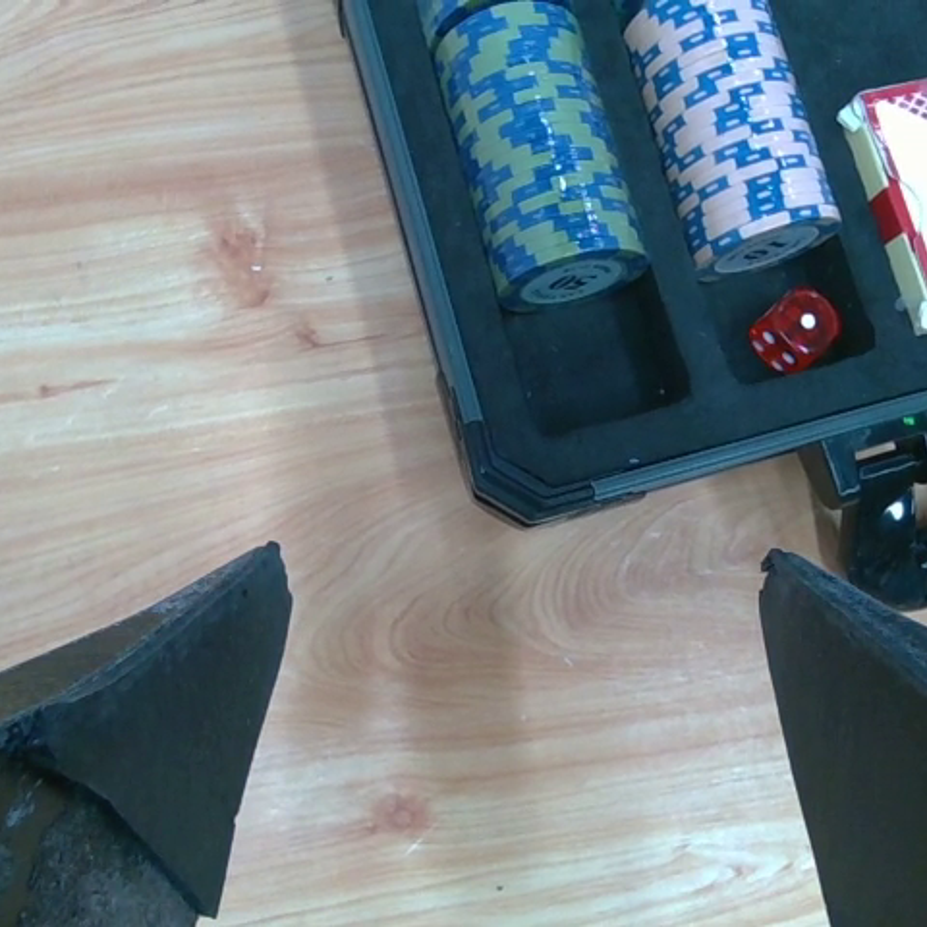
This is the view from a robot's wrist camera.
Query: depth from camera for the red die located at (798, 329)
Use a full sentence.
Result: In camera coordinates, the red die located at (798, 329) has a depth of 220mm.
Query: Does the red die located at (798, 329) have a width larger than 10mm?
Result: Yes.
